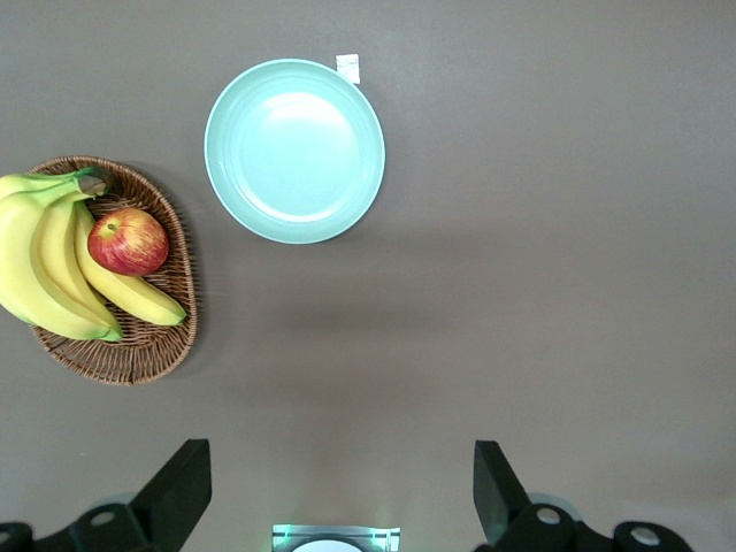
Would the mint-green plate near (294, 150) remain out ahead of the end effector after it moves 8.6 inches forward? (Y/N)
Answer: Y
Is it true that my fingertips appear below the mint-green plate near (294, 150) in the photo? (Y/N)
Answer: Y
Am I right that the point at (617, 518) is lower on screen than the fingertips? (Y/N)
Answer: Y
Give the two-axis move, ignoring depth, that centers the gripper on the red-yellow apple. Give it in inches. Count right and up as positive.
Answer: (-9.7, 3.0)
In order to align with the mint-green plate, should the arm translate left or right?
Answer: left
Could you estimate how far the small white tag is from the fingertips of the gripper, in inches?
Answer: 17.2
